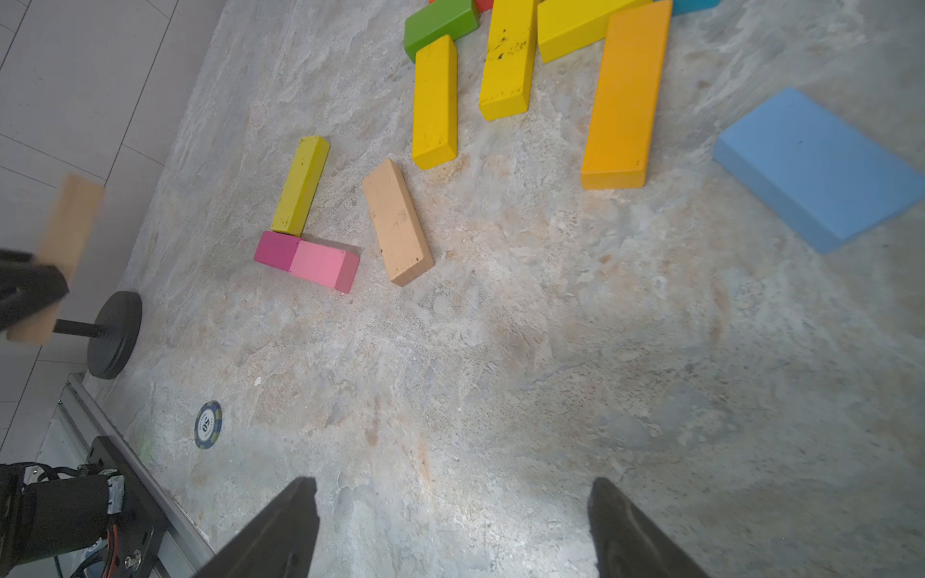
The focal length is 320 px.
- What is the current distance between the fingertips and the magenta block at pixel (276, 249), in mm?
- Approximately 269 mm.
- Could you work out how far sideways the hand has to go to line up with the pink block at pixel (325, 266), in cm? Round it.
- That's 10 cm left.
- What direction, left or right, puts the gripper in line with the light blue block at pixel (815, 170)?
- That's right.
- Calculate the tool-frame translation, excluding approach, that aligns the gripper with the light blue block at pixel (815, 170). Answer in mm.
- The gripper should go 140 mm right and 76 mm up.
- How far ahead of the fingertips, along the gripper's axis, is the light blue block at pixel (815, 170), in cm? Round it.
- Around 7 cm to go.
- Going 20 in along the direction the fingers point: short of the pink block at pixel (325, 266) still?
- no
